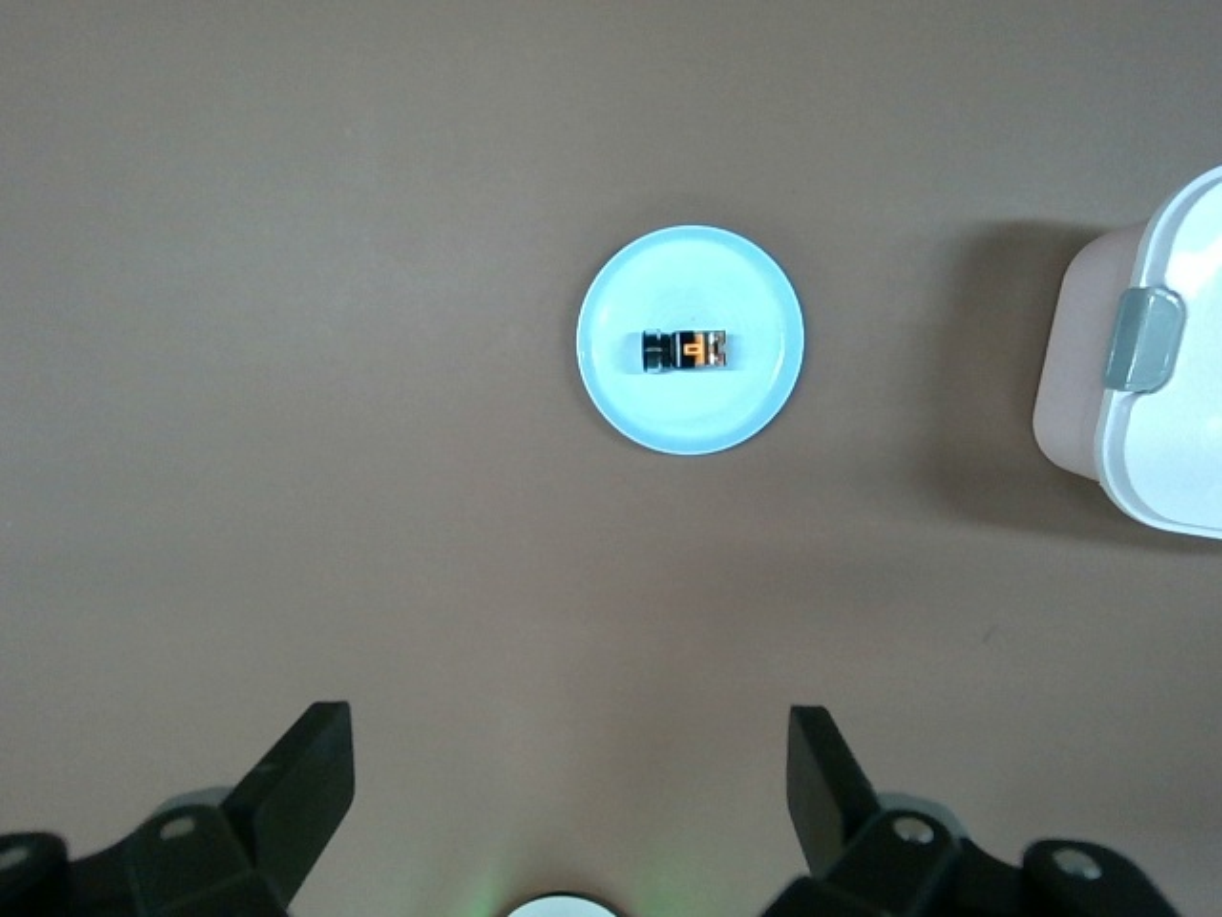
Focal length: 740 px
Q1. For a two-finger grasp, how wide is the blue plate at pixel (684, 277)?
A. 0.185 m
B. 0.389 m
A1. A.

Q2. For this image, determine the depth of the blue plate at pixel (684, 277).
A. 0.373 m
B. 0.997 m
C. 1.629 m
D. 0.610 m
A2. D.

